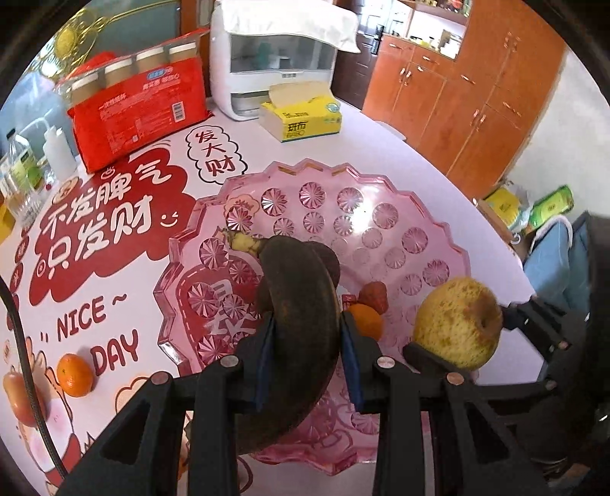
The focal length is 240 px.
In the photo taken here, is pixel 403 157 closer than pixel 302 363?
No

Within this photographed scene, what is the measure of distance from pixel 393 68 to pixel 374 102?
1.325 ft

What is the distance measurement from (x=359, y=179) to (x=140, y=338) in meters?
0.28

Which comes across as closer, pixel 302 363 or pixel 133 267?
pixel 302 363

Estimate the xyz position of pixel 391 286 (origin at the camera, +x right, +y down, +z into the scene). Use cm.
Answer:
(9.2, 2.9, 23.3)

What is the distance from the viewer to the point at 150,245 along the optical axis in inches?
9.25

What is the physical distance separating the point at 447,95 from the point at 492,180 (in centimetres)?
67.6

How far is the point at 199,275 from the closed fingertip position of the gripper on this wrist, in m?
0.09

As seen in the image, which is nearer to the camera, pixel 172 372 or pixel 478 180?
pixel 172 372

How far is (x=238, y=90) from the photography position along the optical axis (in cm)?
34.3

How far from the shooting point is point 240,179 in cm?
21.0

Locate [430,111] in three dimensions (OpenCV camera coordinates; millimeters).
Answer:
(953, -1107, 1311)

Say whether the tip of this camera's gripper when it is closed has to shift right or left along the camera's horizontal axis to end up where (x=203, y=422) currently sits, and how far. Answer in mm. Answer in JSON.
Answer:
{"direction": "left", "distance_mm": 28}

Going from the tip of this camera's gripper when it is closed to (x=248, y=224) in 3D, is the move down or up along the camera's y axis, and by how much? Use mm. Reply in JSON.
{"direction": "up", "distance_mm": 68}

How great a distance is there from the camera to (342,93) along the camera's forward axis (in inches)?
96.87

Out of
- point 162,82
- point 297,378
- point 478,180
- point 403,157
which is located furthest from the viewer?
point 478,180

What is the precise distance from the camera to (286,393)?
0.325ft

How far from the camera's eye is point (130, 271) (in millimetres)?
213

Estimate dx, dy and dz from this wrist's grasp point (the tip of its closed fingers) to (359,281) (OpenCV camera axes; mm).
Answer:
(60, -11, 112)

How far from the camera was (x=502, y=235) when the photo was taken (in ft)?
3.37

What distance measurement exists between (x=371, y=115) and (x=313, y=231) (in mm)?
2099

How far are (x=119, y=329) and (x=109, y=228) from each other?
0.15 m

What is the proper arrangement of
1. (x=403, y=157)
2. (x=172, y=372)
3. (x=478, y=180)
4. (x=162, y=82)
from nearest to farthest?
(x=172, y=372)
(x=162, y=82)
(x=403, y=157)
(x=478, y=180)

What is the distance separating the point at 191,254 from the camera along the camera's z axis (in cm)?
17.1

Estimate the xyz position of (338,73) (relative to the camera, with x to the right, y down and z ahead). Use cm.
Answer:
(45.6, -240.5, 231.2)

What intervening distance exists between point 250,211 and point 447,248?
20.3 cm

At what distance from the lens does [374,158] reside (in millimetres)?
392
